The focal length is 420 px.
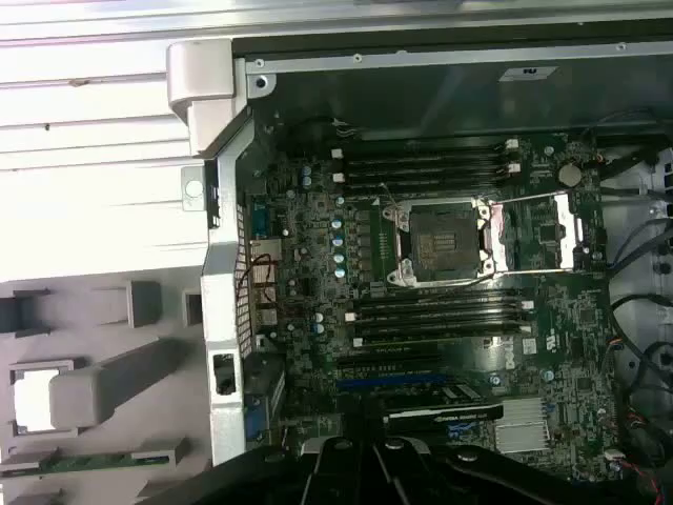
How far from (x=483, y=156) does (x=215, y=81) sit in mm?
244

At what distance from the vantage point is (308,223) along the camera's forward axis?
14.14 inches

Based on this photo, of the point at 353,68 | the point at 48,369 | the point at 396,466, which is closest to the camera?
the point at 396,466

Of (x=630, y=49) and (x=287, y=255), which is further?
(x=287, y=255)

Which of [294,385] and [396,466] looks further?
[294,385]

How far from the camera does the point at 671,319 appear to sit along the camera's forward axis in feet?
1.223

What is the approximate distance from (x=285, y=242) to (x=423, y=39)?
7.73 inches

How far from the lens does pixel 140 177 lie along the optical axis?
375 millimetres

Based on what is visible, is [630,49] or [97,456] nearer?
[630,49]

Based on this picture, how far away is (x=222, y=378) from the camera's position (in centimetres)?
20.4

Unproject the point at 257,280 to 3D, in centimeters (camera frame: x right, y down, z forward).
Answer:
(-6.2, 1.8, 32.8)

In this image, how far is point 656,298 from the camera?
37.2 centimetres

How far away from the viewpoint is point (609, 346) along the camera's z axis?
1.152 ft

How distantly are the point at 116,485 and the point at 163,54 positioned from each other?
0.387 m

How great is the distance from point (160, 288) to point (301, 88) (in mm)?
225

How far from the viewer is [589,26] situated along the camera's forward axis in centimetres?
21.5

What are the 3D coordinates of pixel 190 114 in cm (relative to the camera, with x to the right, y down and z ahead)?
(-7.5, -7.4, 21.3)

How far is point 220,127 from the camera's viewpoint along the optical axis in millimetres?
210

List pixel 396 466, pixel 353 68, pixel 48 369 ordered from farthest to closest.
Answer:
pixel 48 369 → pixel 353 68 → pixel 396 466

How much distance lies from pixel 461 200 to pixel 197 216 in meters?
0.235

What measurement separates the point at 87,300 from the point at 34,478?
0.519ft

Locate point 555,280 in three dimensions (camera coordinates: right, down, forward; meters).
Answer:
(0.192, 0.020, 0.362)

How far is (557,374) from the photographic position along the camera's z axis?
0.359m
